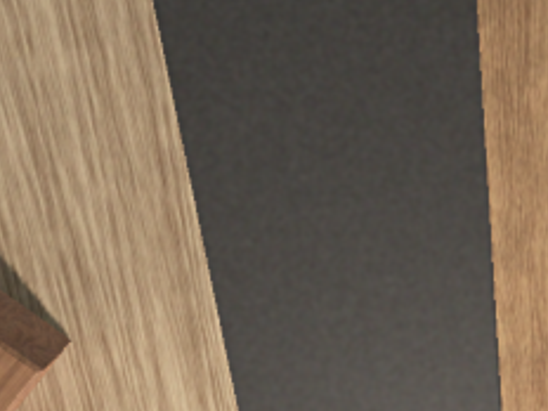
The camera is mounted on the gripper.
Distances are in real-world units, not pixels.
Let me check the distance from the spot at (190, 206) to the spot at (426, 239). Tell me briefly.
Close to 8.3 cm.
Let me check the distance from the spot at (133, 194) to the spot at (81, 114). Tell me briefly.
Close to 3.0 cm.
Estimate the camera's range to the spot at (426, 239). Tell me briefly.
24.1 cm or so.
